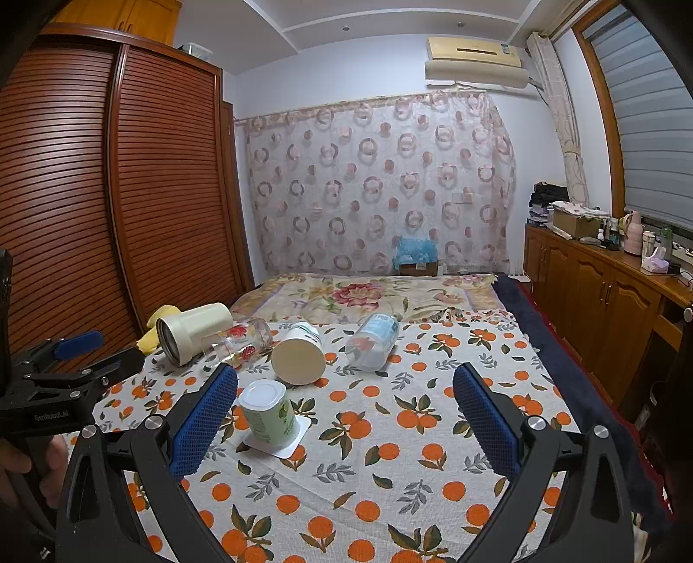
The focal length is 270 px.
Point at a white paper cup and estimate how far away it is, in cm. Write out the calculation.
Pixel: (297, 356)
Edge pixels: (282, 340), (323, 372)
Apparent span = sqrt((323 - 282)^2 + (372 - 340)^2) = 52 px
Real span ≈ 6.8 cm
Distance from the camera = focal length * real span / apparent span = 270 * 6.8 / 52 = 35.3 cm
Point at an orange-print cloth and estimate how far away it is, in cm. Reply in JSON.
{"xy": [390, 476], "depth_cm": 19.9}
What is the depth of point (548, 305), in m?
1.526
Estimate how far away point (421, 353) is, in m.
0.381
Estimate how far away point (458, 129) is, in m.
1.712
